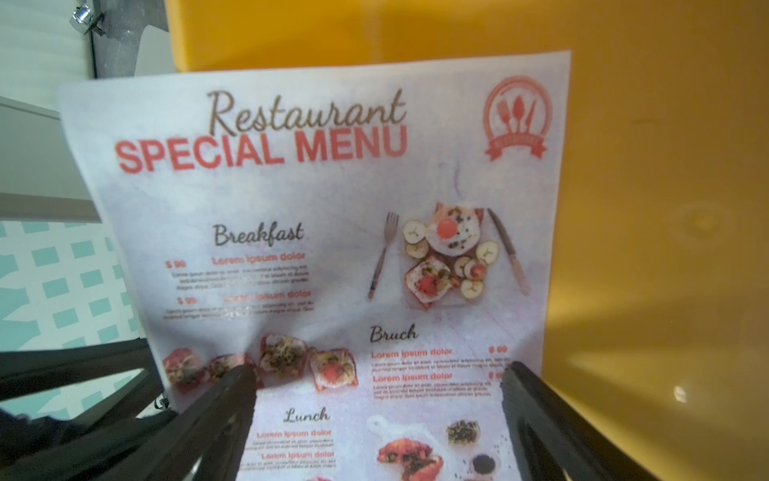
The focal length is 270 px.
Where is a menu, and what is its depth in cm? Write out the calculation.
Location: (327, 211)
Opposite edges: (128, 289), (550, 264)
Apparent size = sqrt((550 - 128)^2 + (289 - 264)^2) = 423 px
Real size: about 14.7 cm
Depth = focal length * real size / apparent size = 270 * 14.7 / 423 = 9.4 cm
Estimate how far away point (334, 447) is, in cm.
11.0
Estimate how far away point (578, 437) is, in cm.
6.1
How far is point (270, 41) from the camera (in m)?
0.075
